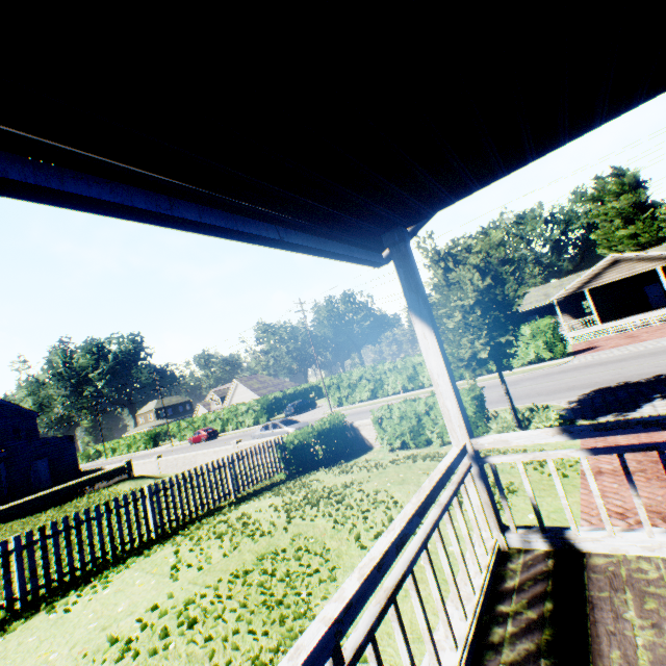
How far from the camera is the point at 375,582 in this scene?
1.80m

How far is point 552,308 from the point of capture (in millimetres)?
35906

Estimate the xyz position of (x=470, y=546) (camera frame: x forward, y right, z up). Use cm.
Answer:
(291, 120, -187)

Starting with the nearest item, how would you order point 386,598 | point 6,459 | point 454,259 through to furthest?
point 386,598 < point 454,259 < point 6,459

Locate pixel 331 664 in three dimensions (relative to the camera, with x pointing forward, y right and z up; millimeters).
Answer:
(1469, -7, -1462)

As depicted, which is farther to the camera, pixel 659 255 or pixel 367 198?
pixel 659 255

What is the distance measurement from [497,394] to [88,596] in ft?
59.9

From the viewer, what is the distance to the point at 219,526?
7.36 meters

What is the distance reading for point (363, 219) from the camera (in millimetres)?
3250

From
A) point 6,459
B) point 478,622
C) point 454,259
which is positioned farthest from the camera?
point 6,459

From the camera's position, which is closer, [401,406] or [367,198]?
[367,198]

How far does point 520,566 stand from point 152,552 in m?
7.10

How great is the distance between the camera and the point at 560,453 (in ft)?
9.97

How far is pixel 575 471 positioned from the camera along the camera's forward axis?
264 inches

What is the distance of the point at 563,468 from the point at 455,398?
17.9ft

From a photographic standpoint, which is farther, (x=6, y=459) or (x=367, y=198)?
(x=6, y=459)

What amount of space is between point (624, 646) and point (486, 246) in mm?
9930

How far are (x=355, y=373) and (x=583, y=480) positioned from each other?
27.2 m

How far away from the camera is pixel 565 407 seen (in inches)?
475

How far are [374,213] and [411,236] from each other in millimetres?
1256

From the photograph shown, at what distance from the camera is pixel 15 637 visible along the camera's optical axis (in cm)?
503

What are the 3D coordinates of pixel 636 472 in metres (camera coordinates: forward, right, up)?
(5.95, 5.42, -2.50)

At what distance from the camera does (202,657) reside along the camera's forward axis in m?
3.75
